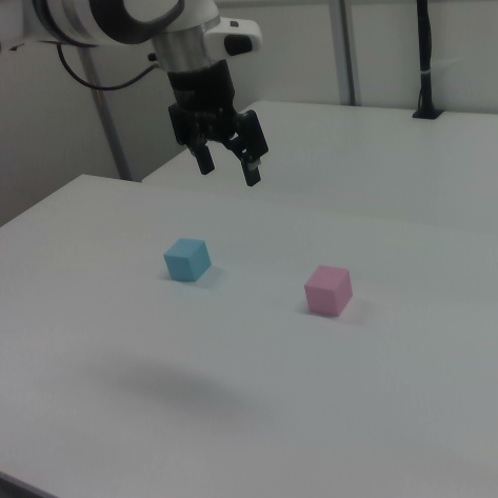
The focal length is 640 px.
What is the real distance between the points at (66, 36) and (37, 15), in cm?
3.6
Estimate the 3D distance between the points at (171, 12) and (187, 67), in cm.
8.2
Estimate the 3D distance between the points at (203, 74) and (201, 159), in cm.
15.2
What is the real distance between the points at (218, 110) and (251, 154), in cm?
6.9
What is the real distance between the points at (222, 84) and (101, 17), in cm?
18.1
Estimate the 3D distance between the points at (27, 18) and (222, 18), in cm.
22.0
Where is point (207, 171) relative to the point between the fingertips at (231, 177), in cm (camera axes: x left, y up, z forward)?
3.7, 1.1, 2.2
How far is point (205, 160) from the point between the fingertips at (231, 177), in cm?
4.8
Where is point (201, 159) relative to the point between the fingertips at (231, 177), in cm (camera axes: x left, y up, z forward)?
4.3, 2.6, 0.7
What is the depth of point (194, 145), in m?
0.882
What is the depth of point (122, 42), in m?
0.673
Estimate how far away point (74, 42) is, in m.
0.713
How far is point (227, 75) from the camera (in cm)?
80.4
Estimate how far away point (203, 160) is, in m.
0.904
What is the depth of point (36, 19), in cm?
69.5
